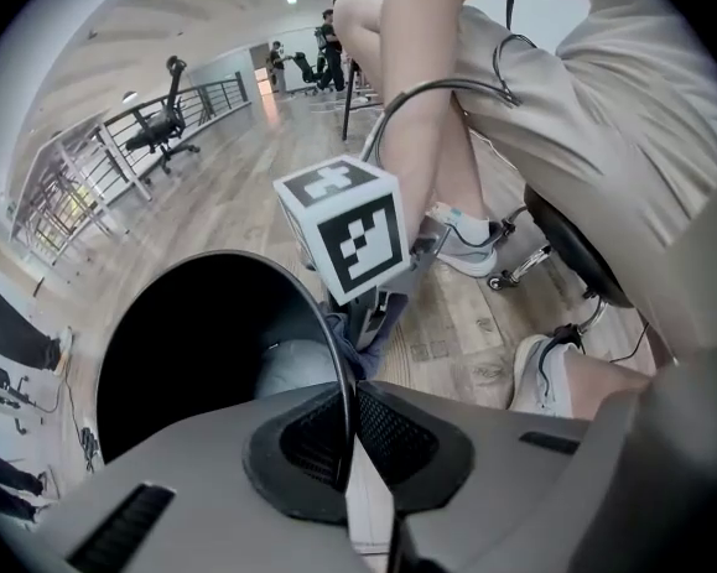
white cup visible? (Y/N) N
How far away from the viewer does point column 372, row 281 sit? 13.1 cm
Point to the trash bin, then give the depth in cm. column 183, row 353, 14.3 cm
